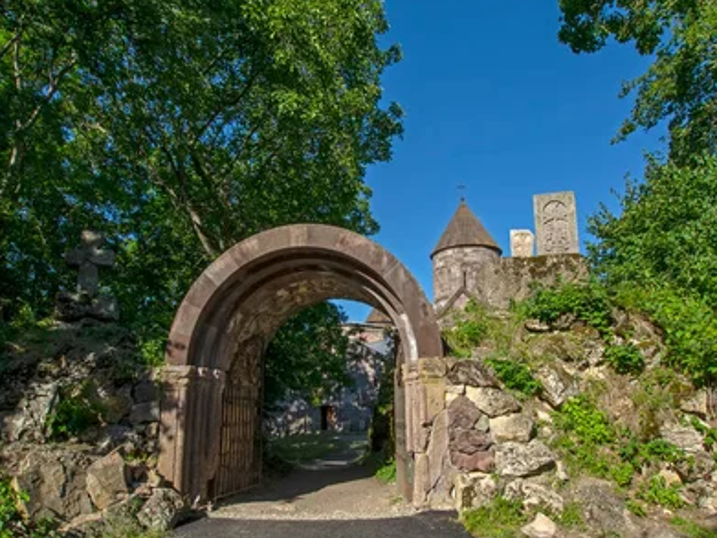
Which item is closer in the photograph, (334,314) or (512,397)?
(512,397)

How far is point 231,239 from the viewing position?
40.2ft

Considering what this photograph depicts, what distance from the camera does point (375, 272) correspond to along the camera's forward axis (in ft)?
23.3

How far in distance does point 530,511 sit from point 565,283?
11.6 ft

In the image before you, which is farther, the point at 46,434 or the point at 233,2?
the point at 233,2

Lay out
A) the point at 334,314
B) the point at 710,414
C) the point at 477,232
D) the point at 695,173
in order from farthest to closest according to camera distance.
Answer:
the point at 477,232 > the point at 334,314 > the point at 695,173 > the point at 710,414

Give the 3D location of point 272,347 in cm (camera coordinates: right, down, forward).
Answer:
(-225, 207, 1287)

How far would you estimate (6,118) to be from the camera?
7.51 metres

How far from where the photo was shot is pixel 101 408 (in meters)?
6.49

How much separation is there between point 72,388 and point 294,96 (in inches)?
277

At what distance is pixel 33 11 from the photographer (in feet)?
25.1

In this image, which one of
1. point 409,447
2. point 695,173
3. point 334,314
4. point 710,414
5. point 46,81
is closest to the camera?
point 710,414

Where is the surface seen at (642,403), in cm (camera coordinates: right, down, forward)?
(356, 167, 596)

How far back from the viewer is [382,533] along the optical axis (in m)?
5.46

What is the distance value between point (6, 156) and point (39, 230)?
201 cm

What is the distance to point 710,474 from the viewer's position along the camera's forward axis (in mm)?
5187

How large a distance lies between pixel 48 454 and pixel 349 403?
88.4 feet

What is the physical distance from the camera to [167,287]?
1313 cm

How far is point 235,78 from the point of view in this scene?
12.1m

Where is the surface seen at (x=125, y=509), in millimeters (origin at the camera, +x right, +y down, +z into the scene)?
(-2607, 2698, 5553)

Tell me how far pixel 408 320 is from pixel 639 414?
124 inches

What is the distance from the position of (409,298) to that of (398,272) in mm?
405

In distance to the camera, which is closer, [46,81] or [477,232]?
[46,81]
